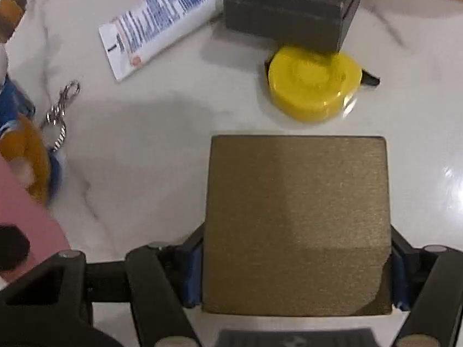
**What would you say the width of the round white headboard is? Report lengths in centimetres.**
I'd need a view that shows the round white headboard, and this one doesn't.

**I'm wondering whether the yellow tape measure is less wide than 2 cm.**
no

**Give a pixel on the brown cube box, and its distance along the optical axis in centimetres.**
(298,222), 11.3 cm

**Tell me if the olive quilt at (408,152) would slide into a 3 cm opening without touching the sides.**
I'd need a view that shows the olive quilt, and this one doesn't.

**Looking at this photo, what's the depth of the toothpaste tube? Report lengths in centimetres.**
The range from the camera to the toothpaste tube is 27.1 cm.

